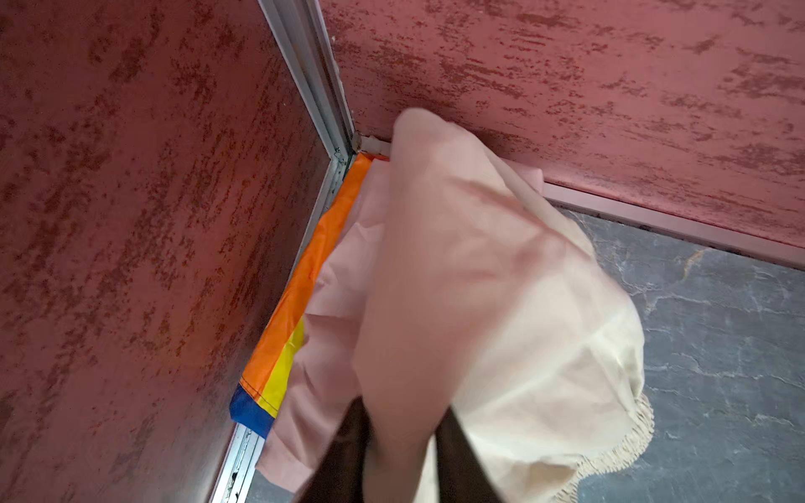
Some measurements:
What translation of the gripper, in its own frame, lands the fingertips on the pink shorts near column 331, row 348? 5.5 centimetres to the left, 8.8 centimetres down and 11.7 centimetres forward
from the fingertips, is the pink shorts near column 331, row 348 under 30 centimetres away Yes
